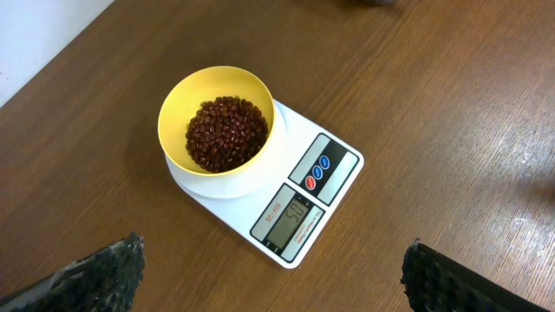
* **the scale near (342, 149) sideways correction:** Right by 7.4 cm.
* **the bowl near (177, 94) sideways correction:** Left by 10.7 cm.
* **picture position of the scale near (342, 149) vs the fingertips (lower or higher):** Higher.
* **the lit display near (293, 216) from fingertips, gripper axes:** Right by 1.7 cm, down by 12.1 cm and forward by 17.7 cm.
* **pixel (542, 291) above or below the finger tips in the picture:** Below.
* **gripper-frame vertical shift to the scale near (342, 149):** Down by 6.4 cm.
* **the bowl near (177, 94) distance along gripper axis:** 22.6 cm.
